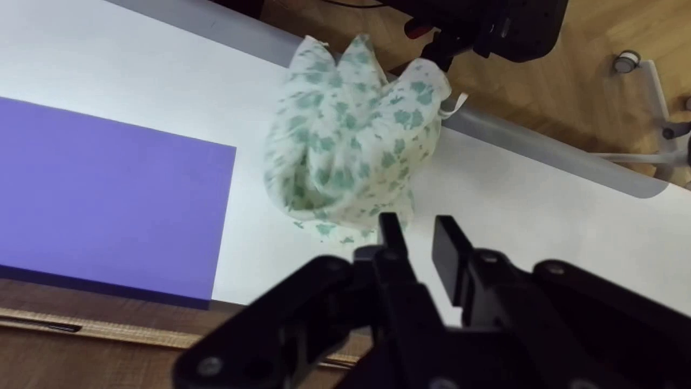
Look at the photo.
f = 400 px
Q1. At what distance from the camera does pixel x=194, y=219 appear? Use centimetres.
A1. 36.6

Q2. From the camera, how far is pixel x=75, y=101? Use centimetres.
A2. 32.7

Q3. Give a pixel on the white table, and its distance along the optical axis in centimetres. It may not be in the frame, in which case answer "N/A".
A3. x=518, y=211, 47.4 centimetres

